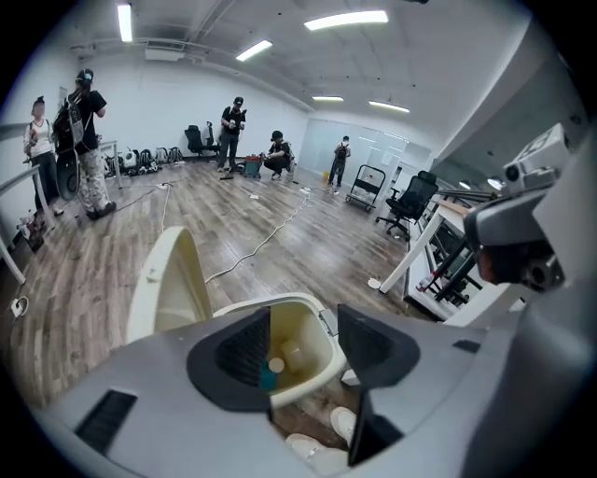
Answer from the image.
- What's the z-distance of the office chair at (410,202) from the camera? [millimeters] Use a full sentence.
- The camera sees the office chair at (410,202) at a depth of 1911 mm.
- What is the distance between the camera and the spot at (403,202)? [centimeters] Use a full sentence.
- Measured from the camera, the spot at (403,202) is 203.2 cm away.
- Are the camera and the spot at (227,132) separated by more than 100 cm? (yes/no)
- yes
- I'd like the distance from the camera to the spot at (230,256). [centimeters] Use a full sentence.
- Looking through the camera, the spot at (230,256) is about 91.6 cm away.
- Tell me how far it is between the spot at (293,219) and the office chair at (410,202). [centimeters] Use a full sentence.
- Between the spot at (293,219) and the office chair at (410,202), the distance is 193.9 cm.
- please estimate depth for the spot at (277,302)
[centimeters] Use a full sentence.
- The depth of the spot at (277,302) is 31.2 cm.
